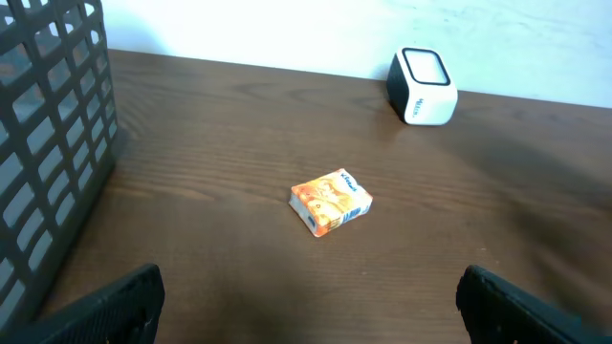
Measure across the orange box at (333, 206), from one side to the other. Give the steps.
Physical size ≈ 5.4 cm
Edge pixels: (319, 178), (342, 223)
Apparent size = √((342 - 319)² + (223 - 178)²) = 51 px
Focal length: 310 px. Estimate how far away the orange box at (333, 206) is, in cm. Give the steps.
Distance from the camera = focal length × physical size / apparent size = 310 × 5.4 / 51 = 32.8 cm
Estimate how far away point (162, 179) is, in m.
0.334
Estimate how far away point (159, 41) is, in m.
0.524
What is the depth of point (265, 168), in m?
0.373
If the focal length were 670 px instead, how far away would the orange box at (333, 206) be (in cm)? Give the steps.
Distance from the camera = focal length × physical size / apparent size = 670 × 5.4 / 51 = 70.9 cm
